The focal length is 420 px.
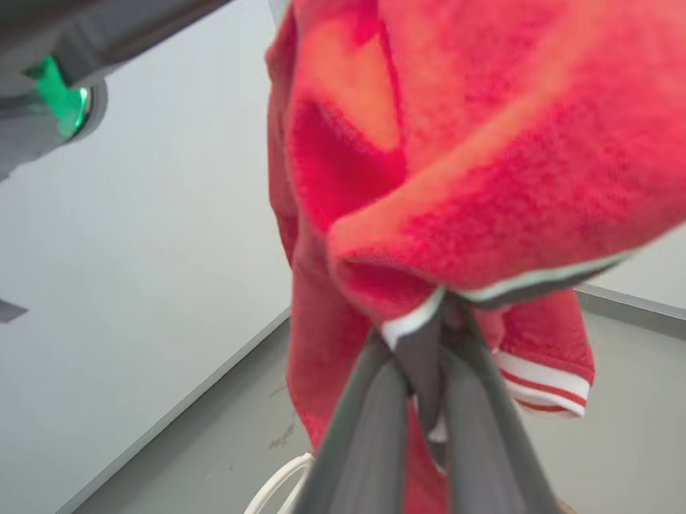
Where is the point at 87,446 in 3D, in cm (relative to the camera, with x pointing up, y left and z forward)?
(-22.9, 30.5, 55.2)

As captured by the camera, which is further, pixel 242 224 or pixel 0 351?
pixel 242 224

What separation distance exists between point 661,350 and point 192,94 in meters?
0.753

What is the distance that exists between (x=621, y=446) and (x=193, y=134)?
2.198 feet

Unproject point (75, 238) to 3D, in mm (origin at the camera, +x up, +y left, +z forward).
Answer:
(20, 279, 481)

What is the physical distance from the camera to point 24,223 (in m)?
0.444

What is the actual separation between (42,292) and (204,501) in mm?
337

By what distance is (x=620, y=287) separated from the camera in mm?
566

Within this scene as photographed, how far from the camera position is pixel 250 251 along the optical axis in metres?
0.651

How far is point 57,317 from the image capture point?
489 mm

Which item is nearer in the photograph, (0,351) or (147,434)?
(0,351)

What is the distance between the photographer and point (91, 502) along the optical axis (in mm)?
634

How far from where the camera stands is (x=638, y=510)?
42.9cm

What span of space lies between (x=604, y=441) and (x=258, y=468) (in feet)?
1.538

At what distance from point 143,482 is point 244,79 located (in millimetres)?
578

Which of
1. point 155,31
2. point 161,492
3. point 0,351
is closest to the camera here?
point 155,31

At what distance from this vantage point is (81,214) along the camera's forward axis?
478mm

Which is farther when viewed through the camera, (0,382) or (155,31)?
(0,382)

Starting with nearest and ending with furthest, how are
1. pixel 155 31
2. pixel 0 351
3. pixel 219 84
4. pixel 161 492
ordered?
pixel 155 31, pixel 0 351, pixel 219 84, pixel 161 492

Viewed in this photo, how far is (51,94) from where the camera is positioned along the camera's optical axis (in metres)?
0.122

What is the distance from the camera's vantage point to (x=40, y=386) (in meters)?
0.495

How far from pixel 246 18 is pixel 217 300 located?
15.16 inches

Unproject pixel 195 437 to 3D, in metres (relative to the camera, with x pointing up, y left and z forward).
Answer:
(-0.274, 0.219, 0.678)
